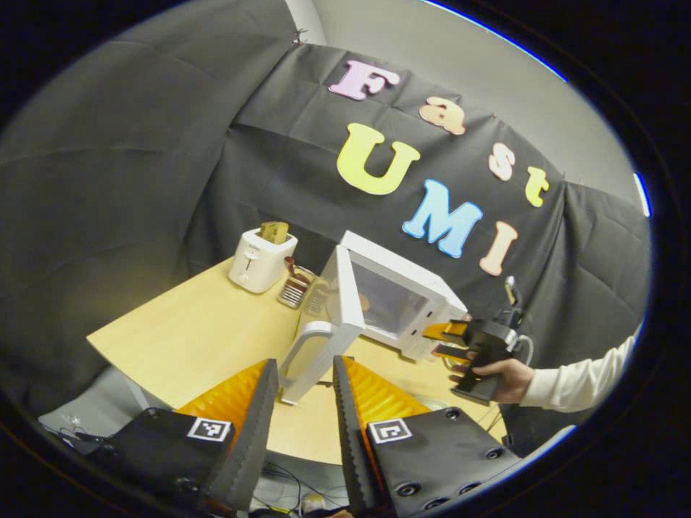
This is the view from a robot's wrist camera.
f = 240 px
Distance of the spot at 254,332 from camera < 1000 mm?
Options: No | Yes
Yes
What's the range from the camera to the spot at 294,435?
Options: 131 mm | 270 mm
270 mm
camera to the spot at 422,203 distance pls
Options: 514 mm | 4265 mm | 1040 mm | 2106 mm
1040 mm
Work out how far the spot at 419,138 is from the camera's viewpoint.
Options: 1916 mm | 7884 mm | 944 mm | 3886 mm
944 mm
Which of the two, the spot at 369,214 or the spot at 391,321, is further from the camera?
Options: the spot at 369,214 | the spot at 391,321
the spot at 369,214
